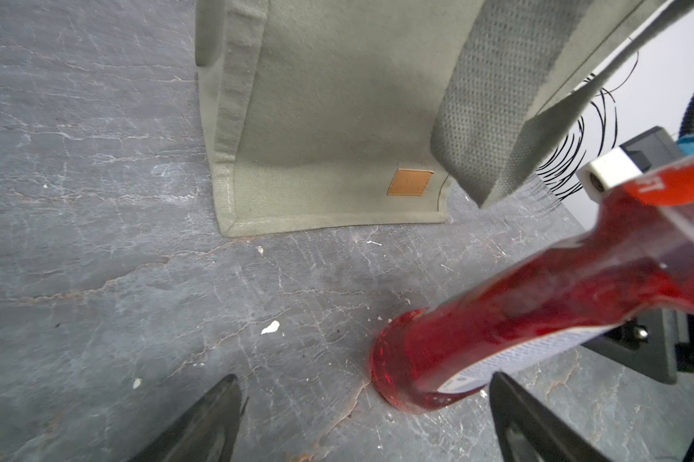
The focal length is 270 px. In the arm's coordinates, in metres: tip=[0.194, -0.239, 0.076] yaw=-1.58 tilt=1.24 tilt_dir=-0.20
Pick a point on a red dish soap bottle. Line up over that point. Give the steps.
Red dish soap bottle: at (662, 252)
Going straight down, the gripper lands at: (298, 411)
Gap right in the image ~ 0.053 m
Gap up in the image ~ 0.019 m
Image right, in the arm's axes = (cos(yaw), sin(yaw)) = (cos(-1.58), sin(-1.58)) = (-0.009, -1.000)
Image up, in the arm's axes = (-sin(yaw), cos(yaw)) = (1.000, -0.009)
Move = gap right * image right + gap up * image up = 0.053 * (-0.009, -1.000) + 0.019 * (1.000, -0.009) = (0.019, -0.053) m
Target = tip + move = (0.194, -0.239) + (0.019, -0.053) = (0.213, -0.292) m
Distance to move = sqrt(0.019**2 + (-0.053)**2) = 0.056 m
Already lined up (within 0.02 m)? 0.056 >= 0.02, so no
